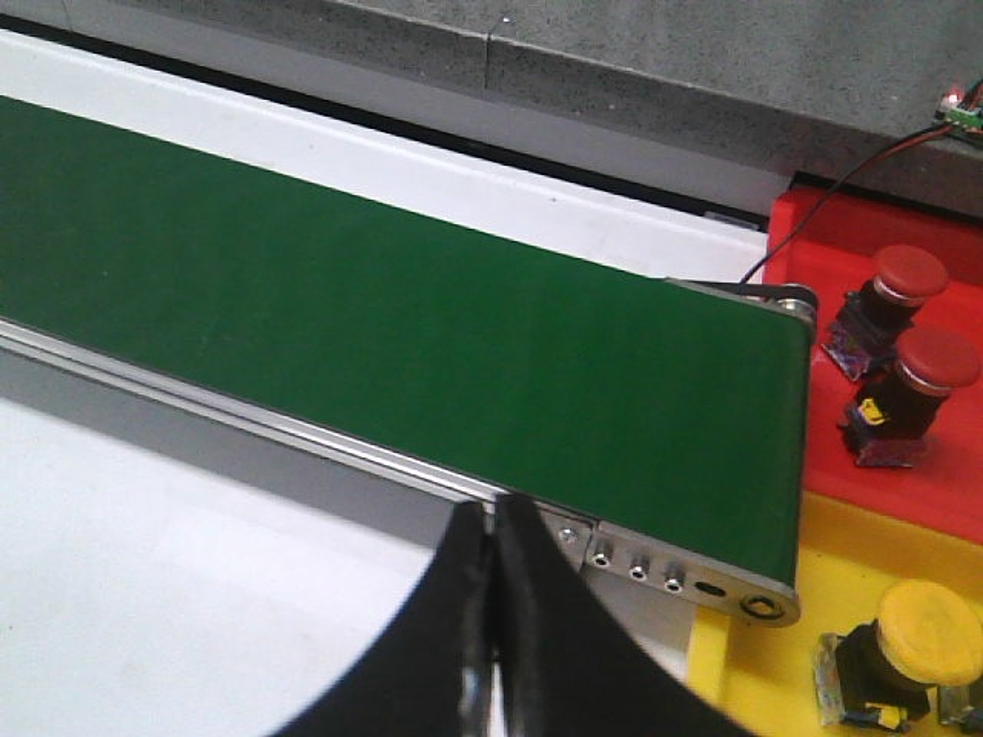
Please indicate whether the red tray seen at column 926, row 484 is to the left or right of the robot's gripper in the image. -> right
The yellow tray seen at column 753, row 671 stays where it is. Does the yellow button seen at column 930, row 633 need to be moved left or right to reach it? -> left
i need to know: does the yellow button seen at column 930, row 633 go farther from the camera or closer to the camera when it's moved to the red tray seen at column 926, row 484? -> farther
